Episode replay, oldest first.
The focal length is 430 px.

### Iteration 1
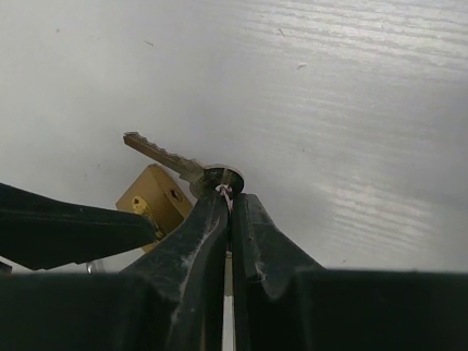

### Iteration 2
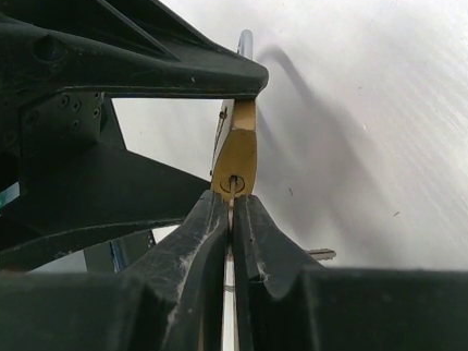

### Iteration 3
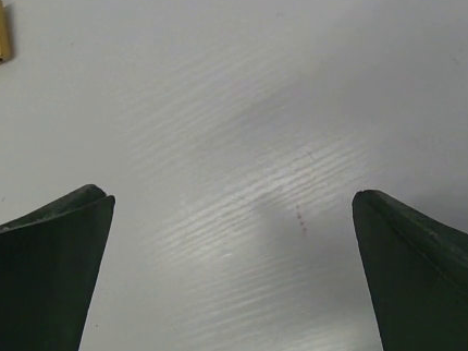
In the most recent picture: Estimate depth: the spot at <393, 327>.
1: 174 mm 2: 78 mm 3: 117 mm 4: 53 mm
3
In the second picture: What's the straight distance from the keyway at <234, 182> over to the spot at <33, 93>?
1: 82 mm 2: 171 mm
1
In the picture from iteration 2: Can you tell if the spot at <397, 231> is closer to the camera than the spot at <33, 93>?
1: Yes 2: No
2
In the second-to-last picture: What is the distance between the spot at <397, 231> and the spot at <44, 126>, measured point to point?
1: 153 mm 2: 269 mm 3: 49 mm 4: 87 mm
1
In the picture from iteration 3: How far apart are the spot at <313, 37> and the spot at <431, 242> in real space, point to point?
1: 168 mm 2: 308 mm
1
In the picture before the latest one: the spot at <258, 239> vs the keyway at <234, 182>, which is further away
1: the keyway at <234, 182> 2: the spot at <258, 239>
1
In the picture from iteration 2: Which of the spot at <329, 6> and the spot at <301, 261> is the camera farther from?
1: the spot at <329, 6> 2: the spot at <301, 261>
1
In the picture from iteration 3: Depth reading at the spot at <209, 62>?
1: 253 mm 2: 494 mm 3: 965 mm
1
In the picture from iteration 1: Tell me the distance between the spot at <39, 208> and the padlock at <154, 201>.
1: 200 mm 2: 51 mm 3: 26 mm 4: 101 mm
4
